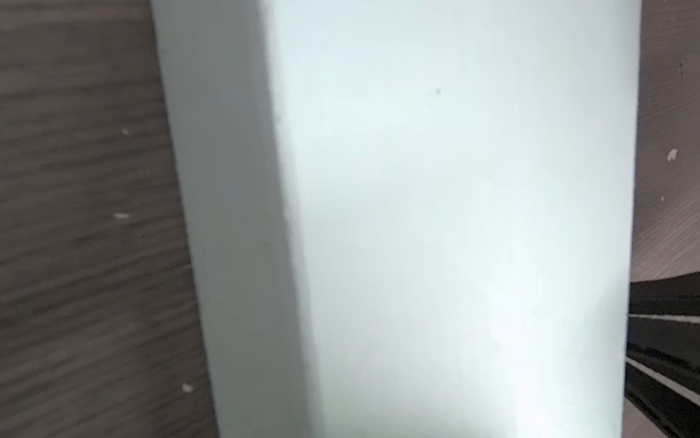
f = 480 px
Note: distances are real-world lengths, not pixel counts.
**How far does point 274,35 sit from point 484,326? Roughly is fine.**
about 0.06m

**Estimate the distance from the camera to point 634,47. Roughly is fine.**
about 0.11m

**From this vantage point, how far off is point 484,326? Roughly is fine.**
about 0.09m

